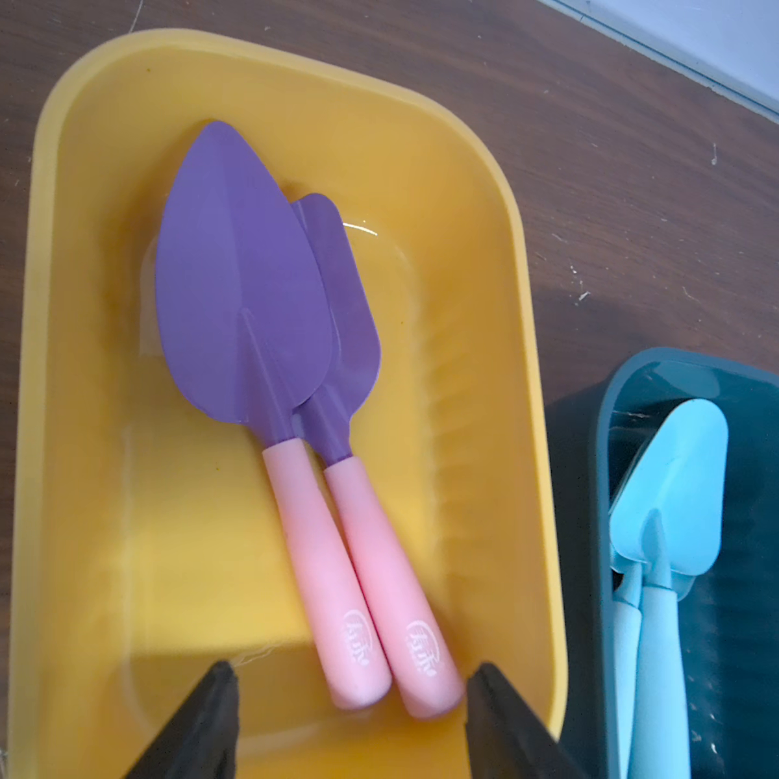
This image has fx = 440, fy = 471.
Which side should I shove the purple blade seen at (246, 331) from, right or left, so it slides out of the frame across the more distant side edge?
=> Left
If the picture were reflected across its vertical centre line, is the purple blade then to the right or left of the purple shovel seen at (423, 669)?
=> Right
